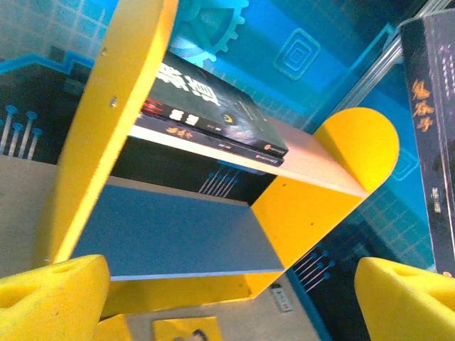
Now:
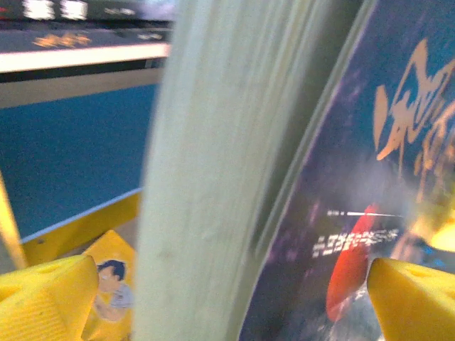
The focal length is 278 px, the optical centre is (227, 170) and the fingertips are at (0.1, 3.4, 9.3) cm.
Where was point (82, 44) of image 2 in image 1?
[187, 137]
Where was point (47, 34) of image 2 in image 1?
[174, 127]
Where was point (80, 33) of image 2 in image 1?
[190, 132]
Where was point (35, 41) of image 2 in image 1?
[167, 129]
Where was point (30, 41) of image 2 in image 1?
[165, 128]
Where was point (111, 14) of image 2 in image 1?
[209, 128]
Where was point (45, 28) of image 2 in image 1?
[174, 124]
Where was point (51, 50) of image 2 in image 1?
[171, 136]
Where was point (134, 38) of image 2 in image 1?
[216, 144]
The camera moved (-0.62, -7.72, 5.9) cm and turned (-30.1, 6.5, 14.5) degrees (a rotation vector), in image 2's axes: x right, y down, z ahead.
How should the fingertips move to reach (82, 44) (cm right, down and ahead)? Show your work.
Match in image 1: (187, 137)
Lens distortion: small
With the camera's turn undone = (187, 137) rotated by (30.1, -6.5, -14.5) degrees = (110, -20)
Parallax in y = -20 − 44 = -64 px
Pixels from centre = -20 − 170 = -190 px
Depth = (focal length × move down − pixels from centre × move ahead) ÷ parallax = (278 × (-7.72) − (-190) × 5.9) ÷ (-64) = (-2146.16 − (-1121)) ÷ (-64) = -1025.16 ÷ (-64) = 16.0 cm
Right of the camera = (x − centre x) × depth ÷ focal length = (82 − 227) × 16.0 ÷ 278 = -8.3 cm
Down from the camera = (y − centre y) × depth ÷ focal length = (44 − 170) × 16.0 ÷ 278 = -7.3 cm
From the fingertips = (right, down, depth) − fingertips = (-8.3, -7.3, 16.0) − (0.1, 3.4, 9.3) = (-8.4, -10.7, 6.7) cm
Between the fingers? no
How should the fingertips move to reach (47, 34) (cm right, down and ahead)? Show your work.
Match in image 1: (174, 127)
Lens distortion: small
With the camera's turn undone = (174, 127) rotated by (30.1, -6.5, -14.5) degrees = (88, -31)
Parallax in y = -31 − 34 = -65 px
Pixels from centre = -31 − 170 = -201 px
Depth = (focal length × move down − pixels from centre × move ahead) ÷ parallax = (278 × (-7.72) − (-201) × 5.9) ÷ (-65) = (-2146.16 − (-1185.9)) ÷ (-65) = -960.26 ÷ (-65) = 14.8 cm
Right of the camera = (x − centre x) × depth ÷ focal length = (47 − 227) × 14.8 ÷ 278 = -9.6 cm
Down from the camera = (y − centre y) × depth ÷ focal length = (34 − 170) × 14.8 ÷ 278 = -7.2 cm
From the fingertips = (right, down, depth) − fingertips = (-9.6, -7.2, 14.8) − (0.1, 3.4, 9.3) = (-9.7, -10.6, 5.5) cm
Between the fingers? no
